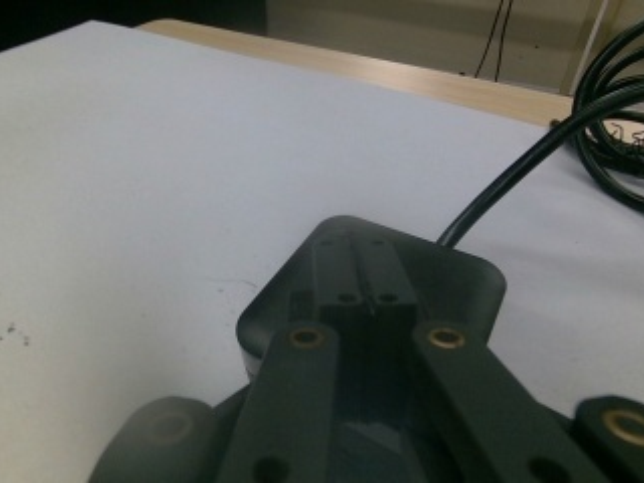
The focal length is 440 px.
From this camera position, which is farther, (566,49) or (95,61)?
(566,49)

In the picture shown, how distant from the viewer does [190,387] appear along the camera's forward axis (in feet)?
0.536

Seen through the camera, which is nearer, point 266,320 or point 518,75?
point 266,320

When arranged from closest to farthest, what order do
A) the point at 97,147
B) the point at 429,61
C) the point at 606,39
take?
the point at 97,147
the point at 606,39
the point at 429,61

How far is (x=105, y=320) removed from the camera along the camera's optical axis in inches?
7.38

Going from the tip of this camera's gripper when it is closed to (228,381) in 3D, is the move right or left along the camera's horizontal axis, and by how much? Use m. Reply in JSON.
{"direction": "left", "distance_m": 0.041}

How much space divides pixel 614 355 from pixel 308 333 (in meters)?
0.152

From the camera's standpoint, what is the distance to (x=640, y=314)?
0.182m

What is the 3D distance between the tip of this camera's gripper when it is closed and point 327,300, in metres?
0.033

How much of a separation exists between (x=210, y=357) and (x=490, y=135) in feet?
0.730

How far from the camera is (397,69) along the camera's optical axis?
419 millimetres

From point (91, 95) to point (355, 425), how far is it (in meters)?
0.377

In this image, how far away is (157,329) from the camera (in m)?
0.183

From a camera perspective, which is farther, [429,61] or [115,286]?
[429,61]

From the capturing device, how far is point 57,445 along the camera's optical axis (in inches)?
5.85

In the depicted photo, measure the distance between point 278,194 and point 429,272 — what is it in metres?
0.140

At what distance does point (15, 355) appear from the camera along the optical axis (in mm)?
176

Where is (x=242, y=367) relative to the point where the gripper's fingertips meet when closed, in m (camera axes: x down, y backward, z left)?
(0.042, -0.056, 0.036)

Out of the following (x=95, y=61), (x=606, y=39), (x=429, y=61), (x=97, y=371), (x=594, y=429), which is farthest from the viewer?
(x=429, y=61)

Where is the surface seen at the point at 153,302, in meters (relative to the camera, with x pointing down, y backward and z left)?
(0.028, -0.194, 0.075)

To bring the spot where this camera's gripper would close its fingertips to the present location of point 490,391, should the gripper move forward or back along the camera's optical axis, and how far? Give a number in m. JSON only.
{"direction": "back", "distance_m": 0.055}

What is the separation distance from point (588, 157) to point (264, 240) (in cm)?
18.4

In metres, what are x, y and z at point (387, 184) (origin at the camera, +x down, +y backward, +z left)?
(-0.033, -0.253, -0.037)

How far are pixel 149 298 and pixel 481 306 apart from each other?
5.69 inches

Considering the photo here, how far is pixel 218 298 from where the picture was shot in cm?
19.4

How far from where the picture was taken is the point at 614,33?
1156 mm

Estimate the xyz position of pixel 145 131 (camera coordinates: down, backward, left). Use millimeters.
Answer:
(-79, -310, 127)
